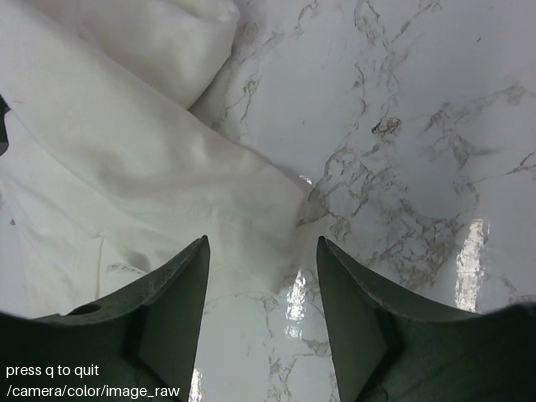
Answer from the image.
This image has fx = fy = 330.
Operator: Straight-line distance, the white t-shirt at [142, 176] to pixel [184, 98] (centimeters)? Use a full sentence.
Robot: Going straight from the white t-shirt at [142, 176] to pixel [184, 98] covers 5.7 cm.
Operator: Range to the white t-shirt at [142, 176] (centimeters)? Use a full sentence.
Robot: In camera coordinates, the white t-shirt at [142, 176] has a depth of 17.1 cm.
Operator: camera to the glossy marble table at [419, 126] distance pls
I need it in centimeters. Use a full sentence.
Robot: In this image, the depth of the glossy marble table at [419, 126] is roughly 14.8 cm.
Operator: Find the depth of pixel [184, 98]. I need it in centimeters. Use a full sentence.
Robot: The estimated depth of pixel [184, 98] from the camera is 19.5 cm.
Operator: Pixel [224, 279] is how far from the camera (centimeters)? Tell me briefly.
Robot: The camera sees pixel [224, 279] at a depth of 19.9 cm.
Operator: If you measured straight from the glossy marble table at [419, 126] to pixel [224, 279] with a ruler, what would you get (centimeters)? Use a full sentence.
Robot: The actual distance between the glossy marble table at [419, 126] and pixel [224, 279] is close to 13.6 cm.
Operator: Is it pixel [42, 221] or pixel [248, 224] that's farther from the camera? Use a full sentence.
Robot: Between pixel [42, 221] and pixel [248, 224], the object deeper in the scene is pixel [42, 221].
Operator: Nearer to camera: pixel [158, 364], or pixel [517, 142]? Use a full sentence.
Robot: Checking pixel [158, 364] against pixel [517, 142], the one with less depth is pixel [158, 364].
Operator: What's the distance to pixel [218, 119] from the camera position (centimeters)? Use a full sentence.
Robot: Relative to the camera, pixel [218, 119] sits at a depth of 19.7 cm.
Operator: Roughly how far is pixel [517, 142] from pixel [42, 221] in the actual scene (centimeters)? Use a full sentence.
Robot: Taking depth into account, pixel [517, 142] and pixel [42, 221] are 33.9 cm apart.
